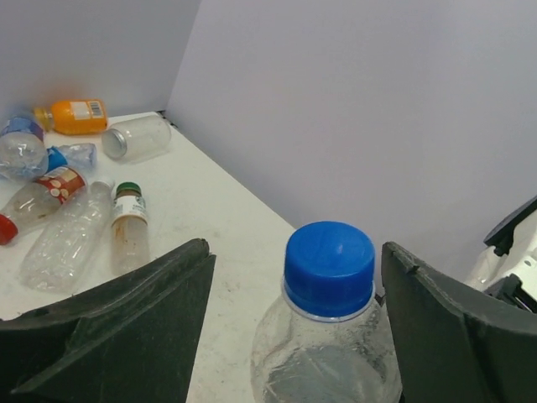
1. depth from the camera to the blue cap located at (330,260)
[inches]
approximately 4.7 inches
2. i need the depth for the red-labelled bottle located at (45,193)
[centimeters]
approximately 52.0 centimeters
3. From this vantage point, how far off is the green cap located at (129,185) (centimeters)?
approximately 62.1 centimeters
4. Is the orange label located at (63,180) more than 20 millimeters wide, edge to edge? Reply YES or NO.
YES
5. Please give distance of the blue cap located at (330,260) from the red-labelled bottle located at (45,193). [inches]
approximately 22.0 inches
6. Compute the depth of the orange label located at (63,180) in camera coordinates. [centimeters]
approximately 54.6 centimeters
